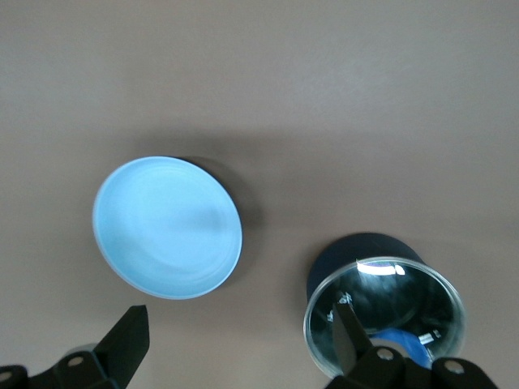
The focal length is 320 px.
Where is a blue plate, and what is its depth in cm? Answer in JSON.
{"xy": [166, 219], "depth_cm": 42.3}
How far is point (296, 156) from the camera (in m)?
0.386
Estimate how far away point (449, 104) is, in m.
0.351
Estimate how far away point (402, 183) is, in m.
0.380
